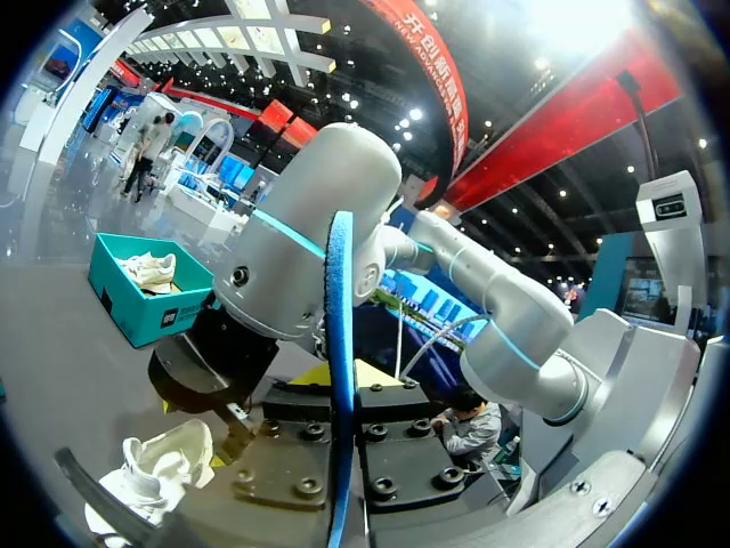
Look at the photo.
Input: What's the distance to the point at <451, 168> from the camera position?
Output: 16 feet
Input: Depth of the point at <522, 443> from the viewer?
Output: 1 foot
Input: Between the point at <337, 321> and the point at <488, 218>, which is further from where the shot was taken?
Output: the point at <488, 218>
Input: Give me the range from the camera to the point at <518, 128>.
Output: 10 feet
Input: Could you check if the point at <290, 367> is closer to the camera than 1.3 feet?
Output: nope
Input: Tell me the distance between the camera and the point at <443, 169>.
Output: 17 feet
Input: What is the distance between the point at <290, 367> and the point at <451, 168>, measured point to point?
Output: 18 feet
